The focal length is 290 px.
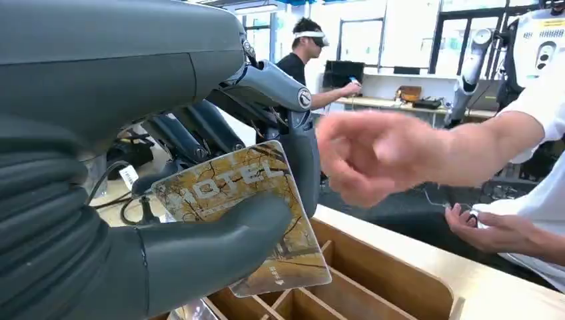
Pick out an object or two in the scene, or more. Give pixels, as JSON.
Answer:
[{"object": "hotel key card", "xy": [301, 241]}]

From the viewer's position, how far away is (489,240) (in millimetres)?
524

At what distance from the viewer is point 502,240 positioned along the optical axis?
510mm

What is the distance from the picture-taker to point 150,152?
824mm
